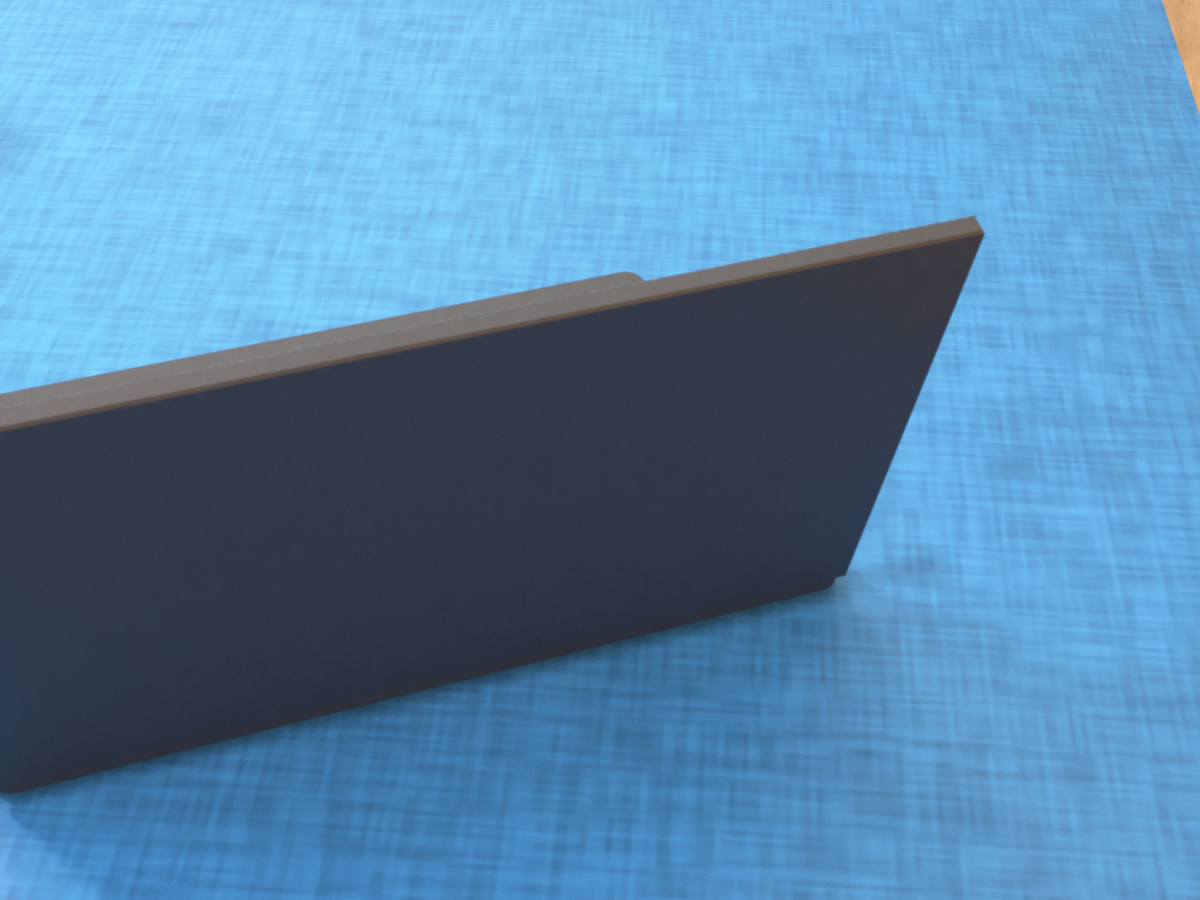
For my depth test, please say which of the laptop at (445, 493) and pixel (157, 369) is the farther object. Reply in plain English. From the camera's viewpoint, the farther of the laptop at (445, 493) and pixel (157, 369) is pixel (157, 369).
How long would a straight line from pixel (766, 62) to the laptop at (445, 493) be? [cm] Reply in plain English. The 3D distance between pixel (766, 62) and the laptop at (445, 493) comes to 58.0 cm.
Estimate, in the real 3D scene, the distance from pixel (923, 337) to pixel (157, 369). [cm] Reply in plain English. The real-world distance between pixel (923, 337) and pixel (157, 369) is approximately 38.2 cm.
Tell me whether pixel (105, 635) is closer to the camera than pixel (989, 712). Yes.
